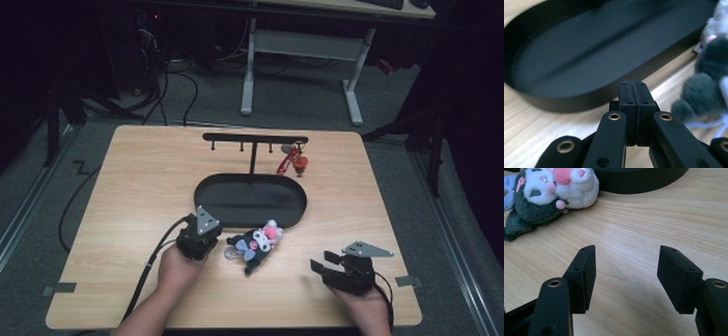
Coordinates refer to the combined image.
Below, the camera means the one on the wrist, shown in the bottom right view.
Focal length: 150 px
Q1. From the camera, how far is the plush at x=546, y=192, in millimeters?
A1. 160 mm

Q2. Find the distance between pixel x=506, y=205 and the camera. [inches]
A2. 7.0 in

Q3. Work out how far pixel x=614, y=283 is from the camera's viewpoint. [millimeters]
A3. 131 mm

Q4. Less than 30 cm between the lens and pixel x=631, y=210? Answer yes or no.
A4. yes

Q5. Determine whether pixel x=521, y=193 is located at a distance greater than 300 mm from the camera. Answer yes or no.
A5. no

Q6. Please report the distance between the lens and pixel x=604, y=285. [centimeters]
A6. 13.2 cm

